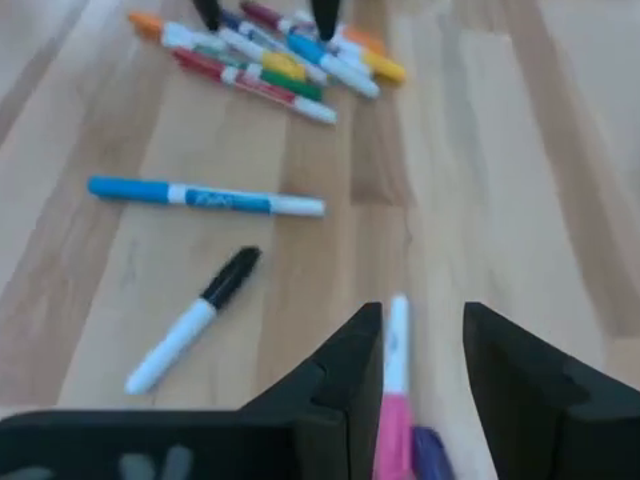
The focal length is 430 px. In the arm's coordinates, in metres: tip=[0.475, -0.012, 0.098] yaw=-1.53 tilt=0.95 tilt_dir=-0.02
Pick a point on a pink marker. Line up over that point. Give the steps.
Pink marker: pixel (394, 367)
Spot straight below the gripper: (385, 411)
Gap right in the picture ≈ 0.003 m
Gap up in the picture ≈ 0.017 m
Picture right, in the arm's axes = (cos(yaw), sin(yaw)) = (cos(-1.53), sin(-1.53)) = (0.041, -0.999)
Picture up, in the arm's axes = (-sin(yaw), cos(yaw)) = (0.999, 0.041)
Move = gap right * picture right + gap up * picture up = 0.003 * (0.041, -0.999) + 0.017 * (0.999, 0.041) = (0.017, -0.002) m
New position = tip + move = (0.475, -0.012) + (0.017, -0.002) = (0.492, -0.014) m
Distance to move = sqrt(0.017^2 + (-0.002)^2) = 0.017 m
Already lined up (within 0.02 m)? 0.017 < 0.02, so yes
